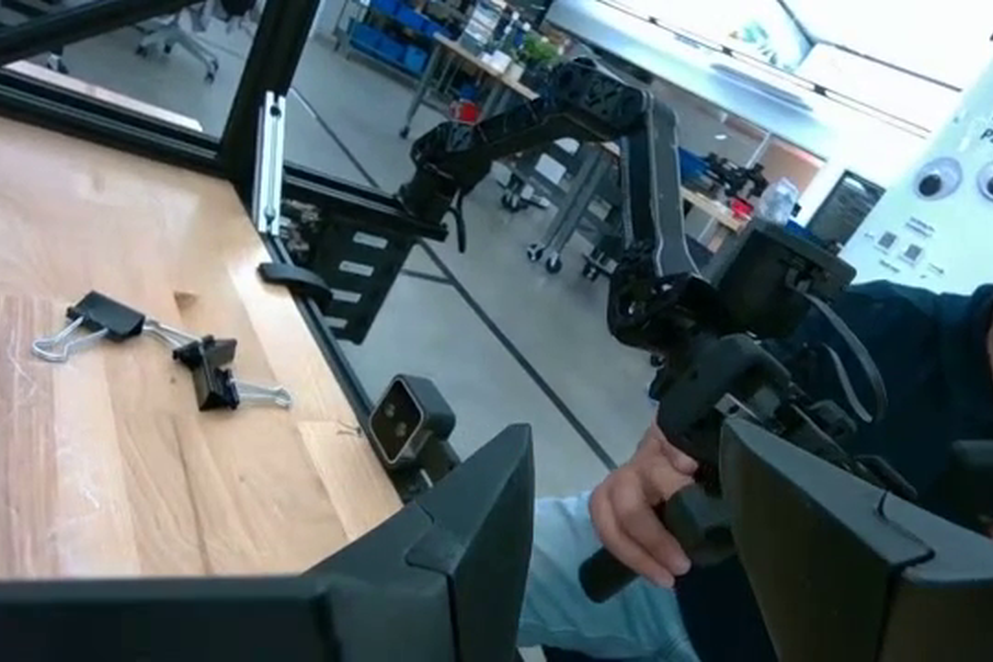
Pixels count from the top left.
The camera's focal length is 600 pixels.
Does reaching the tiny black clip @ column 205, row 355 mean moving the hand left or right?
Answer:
Left
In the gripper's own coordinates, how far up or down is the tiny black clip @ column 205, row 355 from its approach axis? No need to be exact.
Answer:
Down 80 mm
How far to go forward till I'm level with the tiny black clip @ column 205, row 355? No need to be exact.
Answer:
241 mm
